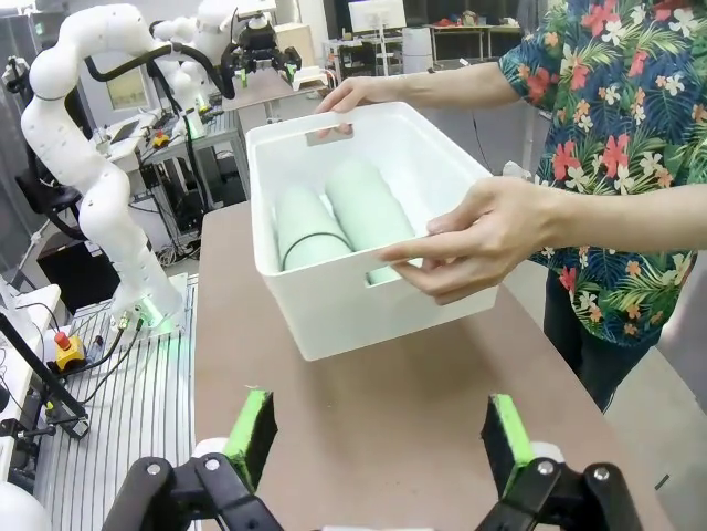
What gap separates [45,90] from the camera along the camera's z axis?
552 millimetres

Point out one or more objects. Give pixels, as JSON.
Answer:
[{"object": "cups", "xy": [359, 211]}, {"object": "basket", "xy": [344, 311]}]

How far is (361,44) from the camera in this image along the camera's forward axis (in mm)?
4577

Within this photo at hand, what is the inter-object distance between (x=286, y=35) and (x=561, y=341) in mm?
2173

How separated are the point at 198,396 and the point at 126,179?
1.859ft

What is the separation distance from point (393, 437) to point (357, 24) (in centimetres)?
512.3

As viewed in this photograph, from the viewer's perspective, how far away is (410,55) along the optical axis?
4.339 metres

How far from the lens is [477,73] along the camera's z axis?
66.8 cm

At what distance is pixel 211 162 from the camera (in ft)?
8.550

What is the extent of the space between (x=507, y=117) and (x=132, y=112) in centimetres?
384.6

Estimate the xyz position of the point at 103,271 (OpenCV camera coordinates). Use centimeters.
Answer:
(-151.8, -4.4, 205.3)

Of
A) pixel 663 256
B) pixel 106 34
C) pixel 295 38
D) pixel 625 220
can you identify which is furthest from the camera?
pixel 295 38

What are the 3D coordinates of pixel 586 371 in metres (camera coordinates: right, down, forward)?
(0.562, 0.224, 0.830)

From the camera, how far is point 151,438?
0.713 meters

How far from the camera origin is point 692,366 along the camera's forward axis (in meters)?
1.433

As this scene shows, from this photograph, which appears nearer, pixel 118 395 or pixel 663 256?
pixel 663 256

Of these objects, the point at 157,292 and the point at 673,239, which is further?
the point at 157,292

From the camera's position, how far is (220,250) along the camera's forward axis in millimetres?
948
